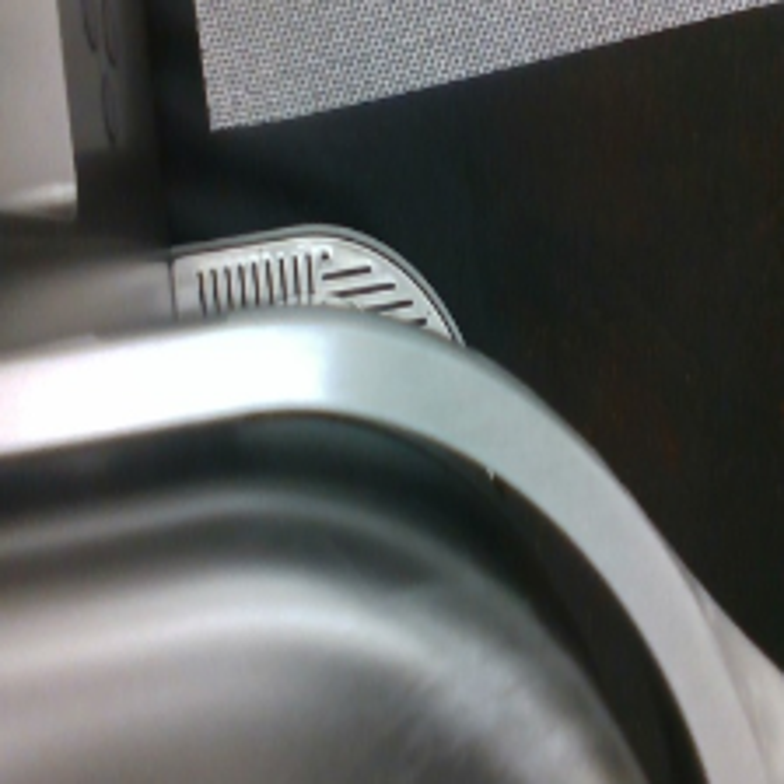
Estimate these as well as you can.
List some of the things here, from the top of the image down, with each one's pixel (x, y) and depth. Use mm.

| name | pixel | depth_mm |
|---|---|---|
| grey woven mat | [264, 61] | 377 |
| silver drip tray | [302, 264] | 361 |

